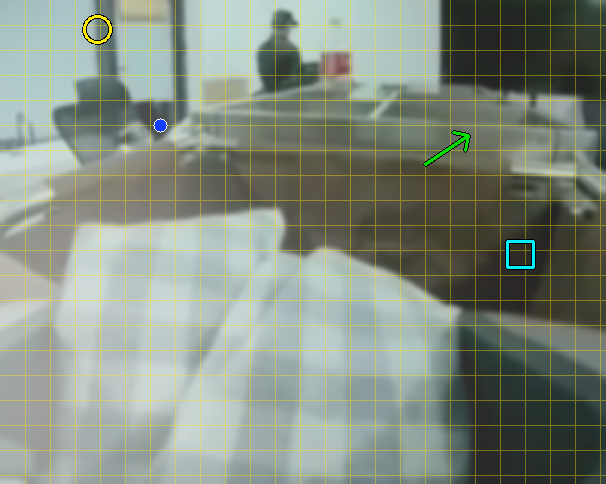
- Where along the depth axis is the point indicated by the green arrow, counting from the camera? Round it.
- ~32cm
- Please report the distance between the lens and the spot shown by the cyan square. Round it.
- ~32cm
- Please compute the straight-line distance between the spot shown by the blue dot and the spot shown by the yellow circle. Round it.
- ~126cm
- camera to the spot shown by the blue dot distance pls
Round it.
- ~355cm
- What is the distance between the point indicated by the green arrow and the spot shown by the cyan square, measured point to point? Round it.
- ~12cm
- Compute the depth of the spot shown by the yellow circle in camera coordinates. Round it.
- ~254cm
